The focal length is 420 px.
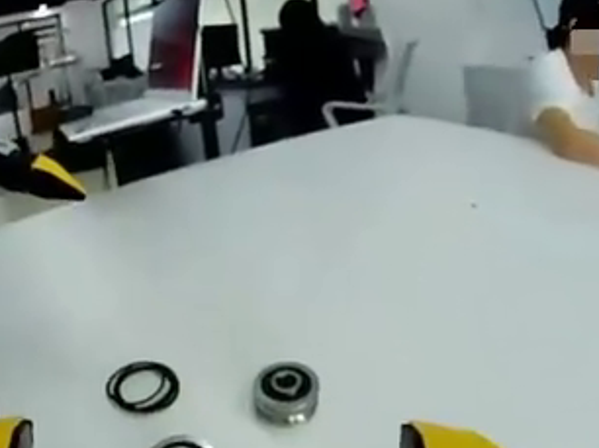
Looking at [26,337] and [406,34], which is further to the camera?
[406,34]

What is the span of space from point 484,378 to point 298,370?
0.139m

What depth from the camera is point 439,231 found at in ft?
1.586

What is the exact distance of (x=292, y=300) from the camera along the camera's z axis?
0.359 m

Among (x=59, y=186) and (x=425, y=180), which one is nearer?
(x=59, y=186)

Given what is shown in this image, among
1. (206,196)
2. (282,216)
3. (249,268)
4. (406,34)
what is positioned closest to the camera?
(249,268)

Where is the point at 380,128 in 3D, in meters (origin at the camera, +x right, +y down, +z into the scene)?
(0.214, -0.242, 1.036)

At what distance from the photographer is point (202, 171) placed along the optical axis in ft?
2.363

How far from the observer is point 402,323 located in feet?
1.078

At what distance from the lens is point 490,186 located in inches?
24.95

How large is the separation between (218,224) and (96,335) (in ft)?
0.769

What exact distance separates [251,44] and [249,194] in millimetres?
3613

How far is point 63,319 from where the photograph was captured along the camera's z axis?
1.042 feet

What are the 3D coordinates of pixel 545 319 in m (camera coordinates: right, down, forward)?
(0.226, 0.084, 0.322)

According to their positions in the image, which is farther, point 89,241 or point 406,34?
point 406,34

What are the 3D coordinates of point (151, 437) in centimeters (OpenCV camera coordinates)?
(-8.5, 13.2, 21.9)

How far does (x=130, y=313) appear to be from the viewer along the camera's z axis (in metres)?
0.334

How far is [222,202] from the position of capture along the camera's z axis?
57.6 cm

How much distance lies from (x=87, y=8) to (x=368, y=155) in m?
4.728

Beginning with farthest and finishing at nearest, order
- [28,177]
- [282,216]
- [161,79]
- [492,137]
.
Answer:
[492,137]
[161,79]
[282,216]
[28,177]

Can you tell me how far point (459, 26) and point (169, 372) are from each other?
2.332 meters

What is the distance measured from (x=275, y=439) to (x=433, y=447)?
0.428 ft

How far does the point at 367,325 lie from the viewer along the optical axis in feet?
1.077
